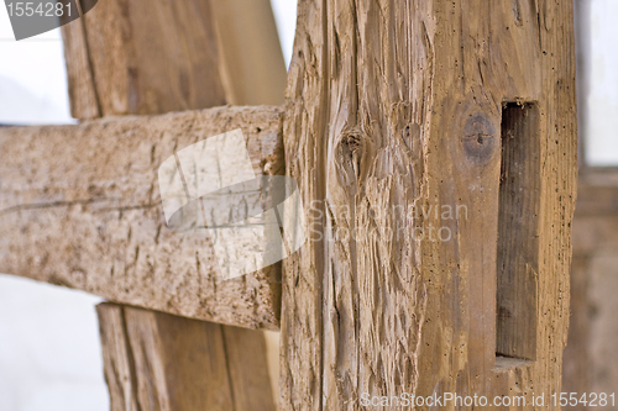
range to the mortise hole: 43.2 centimeters.
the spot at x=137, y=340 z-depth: 57.6 centimeters.
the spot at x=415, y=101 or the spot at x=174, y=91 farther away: The spot at x=174, y=91.
